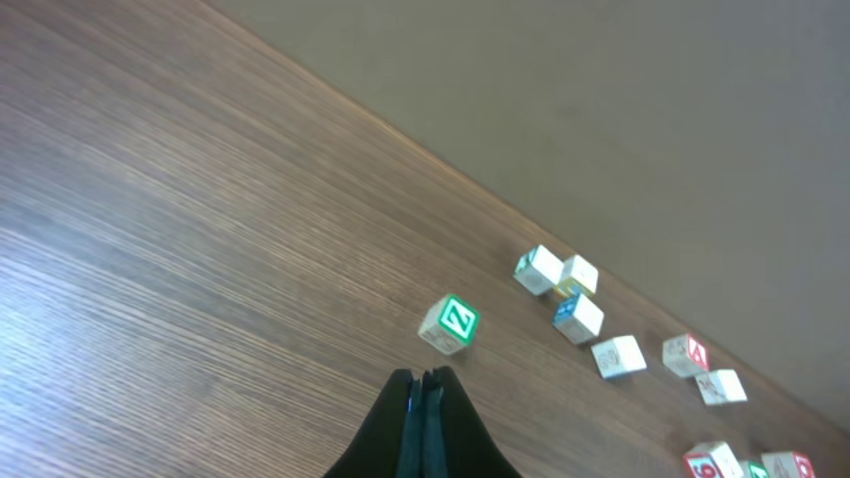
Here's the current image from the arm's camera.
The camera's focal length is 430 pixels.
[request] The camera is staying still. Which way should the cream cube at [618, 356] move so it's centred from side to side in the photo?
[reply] left
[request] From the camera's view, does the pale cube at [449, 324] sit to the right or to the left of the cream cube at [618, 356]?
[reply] left
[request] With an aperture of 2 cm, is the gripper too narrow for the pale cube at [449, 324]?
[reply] yes
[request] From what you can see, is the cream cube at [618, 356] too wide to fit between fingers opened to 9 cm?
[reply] no
